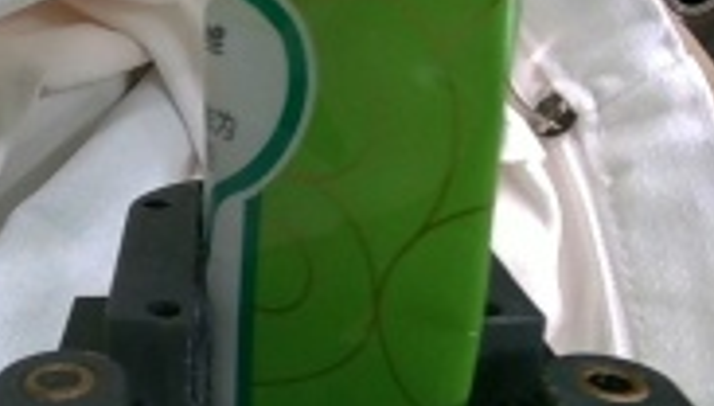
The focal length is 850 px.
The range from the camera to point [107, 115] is 192 millimetres.
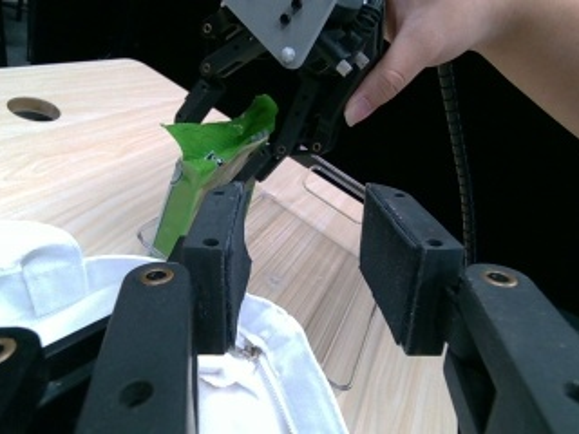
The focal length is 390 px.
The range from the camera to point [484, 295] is 68 millimetres.
